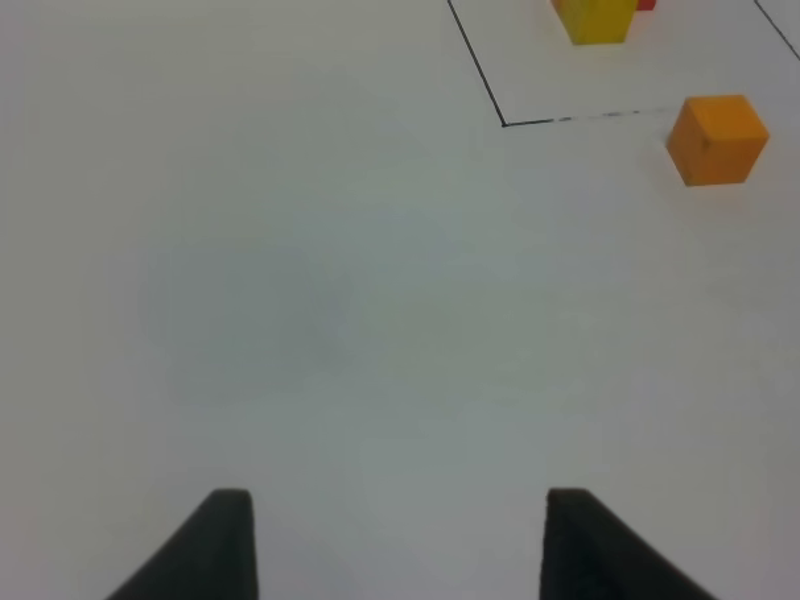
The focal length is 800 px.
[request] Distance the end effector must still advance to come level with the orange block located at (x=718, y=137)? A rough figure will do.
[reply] About 16 in
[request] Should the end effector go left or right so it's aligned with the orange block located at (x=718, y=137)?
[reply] Right
